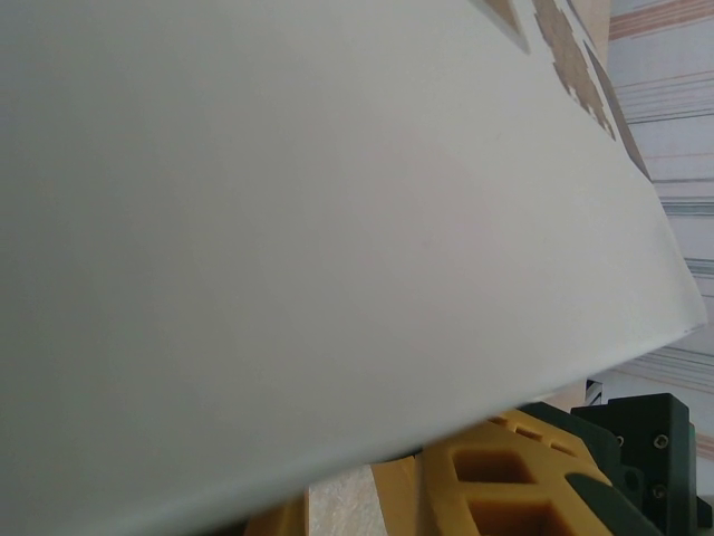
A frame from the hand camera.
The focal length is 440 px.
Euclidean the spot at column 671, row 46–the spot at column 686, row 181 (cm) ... 16.0
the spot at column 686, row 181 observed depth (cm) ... 52.1
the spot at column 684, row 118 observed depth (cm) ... 51.4
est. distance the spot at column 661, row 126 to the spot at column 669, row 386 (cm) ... 33.3
